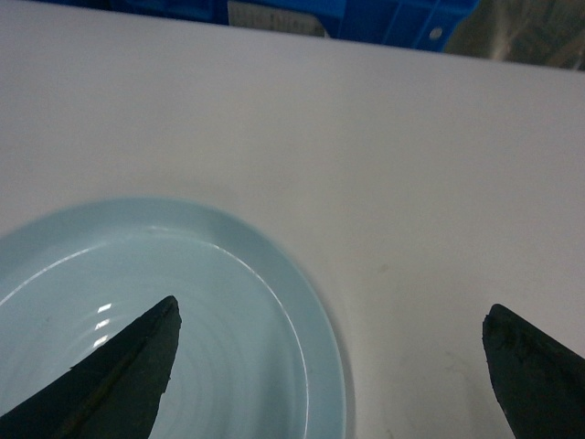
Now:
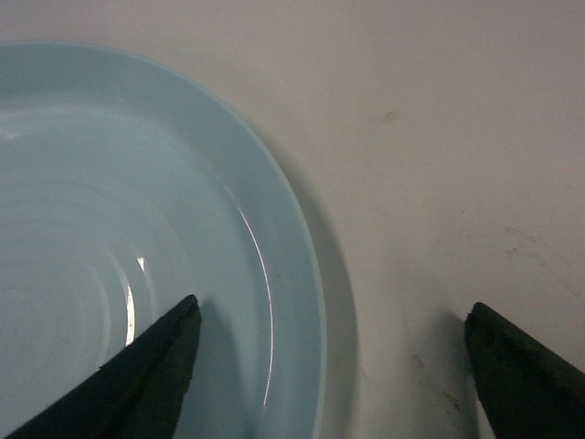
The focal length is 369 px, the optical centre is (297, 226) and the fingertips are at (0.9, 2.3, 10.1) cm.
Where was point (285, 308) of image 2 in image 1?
[314, 392]
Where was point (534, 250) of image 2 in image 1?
[462, 368]
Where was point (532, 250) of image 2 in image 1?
[461, 368]
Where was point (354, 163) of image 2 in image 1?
[360, 299]
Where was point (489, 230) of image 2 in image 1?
[437, 352]
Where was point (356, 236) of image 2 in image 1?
[359, 348]
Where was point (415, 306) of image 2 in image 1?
[391, 399]
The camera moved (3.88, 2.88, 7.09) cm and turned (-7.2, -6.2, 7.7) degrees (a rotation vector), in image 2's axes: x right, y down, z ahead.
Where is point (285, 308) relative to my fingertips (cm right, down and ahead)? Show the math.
Match in image 1: (314, 392)
Lens distortion: small
Corrected for the turn = (314, 392) rotated by (7.2, 6.2, -7.7) degrees = (371, 335)
Shift in x = 371 - 285 = 86 px
Pixels from centre = 371 - 297 = 74 px
Depth = (focal length * move right - pixels from centre * move ahead) / shift = (369 * 3.88 - 74 * 7.09) / 86 = (1431.72 - 524.66) / 86 = 907.06 / 86 = 10.5 cm
Right of the camera = (x - centre x) * depth / focal length = (285 - 297) * 10.5 / 369 = -0.3 cm
Down from the camera = (y - centre y) * depth / focal length = (308 - 226) * 10.5 / 369 = 2.3 cm
Offset = (right, down, depth) - fingertips = (-0.3, 2.3, 10.5) - (0.9, 2.3, 10.1) = (-1.2, 0.0, 0.4) cm
Would the fingertips close on that exact spot? yes
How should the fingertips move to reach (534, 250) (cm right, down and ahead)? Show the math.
Match in image 1: (462, 368)
Lens distortion: small
Corrected for the turn = (462, 368) rotated by (7.2, 6.2, -7.7) degrees = (521, 297)
Shift in y = 297 - 250 = 47 px
Pixels from centre = 297 - 226 = 71 px
Depth = (focal length * move down - pixels from centre * move ahead) / shift = (369 * 2.88 - 71 * 7.09) / 47 = (1062.72 - 503.39) / 47 = 559.33 / 47 = 11.9 cm
Right of the camera = (x - centre x) * depth / focal length = (534 - 297) * 11.9 / 369 = 7.6 cm
Down from the camera = (y - centre y) * depth / focal length = (250 - 226) * 11.9 / 369 = 0.8 cm
Offset = (right, down, depth) - fingertips = (7.6, 0.8, 11.9) - (0.9, 2.3, 10.1) = (6.7, -1.5, 1.8) cm
Would the fingertips close on that exact spot? no
